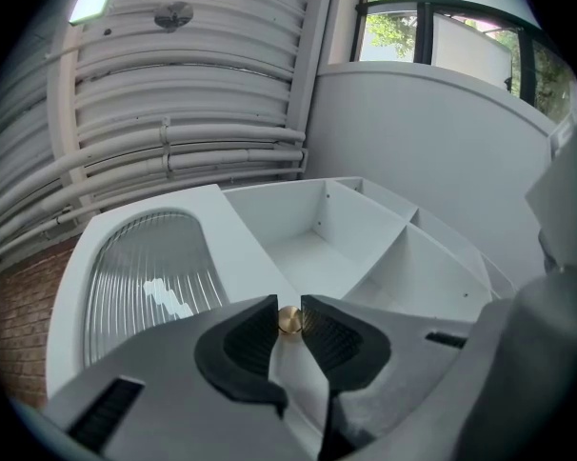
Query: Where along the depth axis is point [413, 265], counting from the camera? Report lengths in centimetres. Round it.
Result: 34 centimeters
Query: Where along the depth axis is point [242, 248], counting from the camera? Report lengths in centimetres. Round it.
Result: 17 centimeters
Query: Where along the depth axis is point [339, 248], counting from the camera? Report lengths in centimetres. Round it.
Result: 57 centimeters
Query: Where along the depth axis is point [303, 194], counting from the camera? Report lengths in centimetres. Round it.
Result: 50 centimeters
